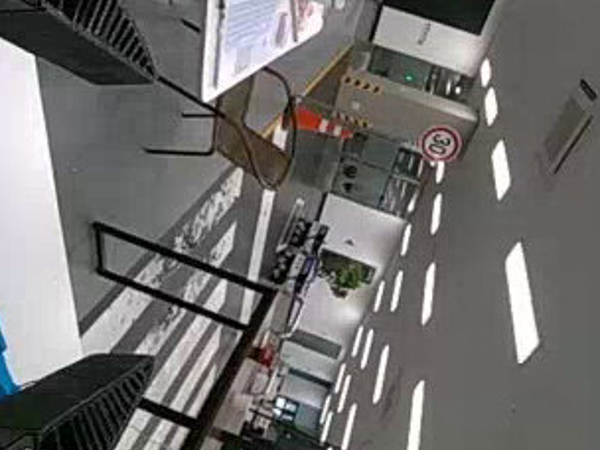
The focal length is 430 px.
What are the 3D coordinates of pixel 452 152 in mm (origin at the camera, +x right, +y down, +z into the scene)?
(1766, -832, 4837)

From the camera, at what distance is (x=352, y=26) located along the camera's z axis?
7536 mm

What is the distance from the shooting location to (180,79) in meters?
2.411

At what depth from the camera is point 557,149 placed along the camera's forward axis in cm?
384.8

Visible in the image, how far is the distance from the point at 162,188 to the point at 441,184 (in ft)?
24.444

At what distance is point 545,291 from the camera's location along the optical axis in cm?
325.4

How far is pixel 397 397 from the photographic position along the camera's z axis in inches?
246.34

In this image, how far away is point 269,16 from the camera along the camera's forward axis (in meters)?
1.307

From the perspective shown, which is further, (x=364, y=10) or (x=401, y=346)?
(x=364, y=10)

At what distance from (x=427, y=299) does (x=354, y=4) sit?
16.560 ft

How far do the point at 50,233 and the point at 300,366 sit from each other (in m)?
9.619

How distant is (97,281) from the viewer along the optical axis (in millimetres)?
2320

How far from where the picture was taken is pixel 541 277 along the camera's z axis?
133.08 inches

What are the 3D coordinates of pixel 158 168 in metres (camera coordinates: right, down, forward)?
(-0.823, -0.331, 2.532)

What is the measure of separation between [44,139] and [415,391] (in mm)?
5739

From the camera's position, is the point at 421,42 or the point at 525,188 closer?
the point at 525,188

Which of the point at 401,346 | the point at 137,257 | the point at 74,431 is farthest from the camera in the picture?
the point at 401,346

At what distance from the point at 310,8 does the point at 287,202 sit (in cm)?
545.3

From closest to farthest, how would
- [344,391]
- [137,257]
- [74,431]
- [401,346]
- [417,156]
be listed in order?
1. [74,431]
2. [137,257]
3. [401,346]
4. [344,391]
5. [417,156]

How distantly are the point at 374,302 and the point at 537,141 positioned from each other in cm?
625.1

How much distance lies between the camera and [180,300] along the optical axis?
86.28 inches

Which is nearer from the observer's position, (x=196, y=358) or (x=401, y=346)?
(x=196, y=358)

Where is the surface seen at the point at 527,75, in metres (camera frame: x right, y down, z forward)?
(3.100, -2.029, 5.614)
